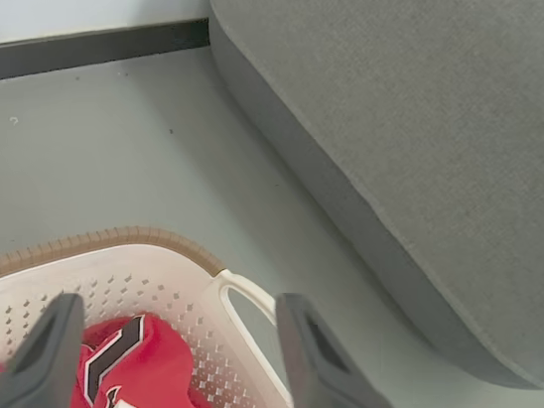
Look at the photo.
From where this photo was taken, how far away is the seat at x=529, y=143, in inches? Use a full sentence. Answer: The estimated depth of the seat at x=529, y=143 from the camera is 15.7in.
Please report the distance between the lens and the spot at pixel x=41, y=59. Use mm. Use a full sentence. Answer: Along the camera's viewing axis, the spot at pixel x=41, y=59 is 552mm out.
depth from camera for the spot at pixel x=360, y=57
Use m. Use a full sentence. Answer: In this image, the depth of the spot at pixel x=360, y=57 is roughly 0.467m.
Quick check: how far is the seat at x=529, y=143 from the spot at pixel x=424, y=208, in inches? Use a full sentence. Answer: As the crow flies, the seat at x=529, y=143 to the spot at pixel x=424, y=208 is 4.1in.
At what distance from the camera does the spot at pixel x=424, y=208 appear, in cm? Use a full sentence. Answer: Measured from the camera, the spot at pixel x=424, y=208 is 47.4cm away.
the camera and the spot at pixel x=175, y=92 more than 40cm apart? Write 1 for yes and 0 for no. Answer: 1
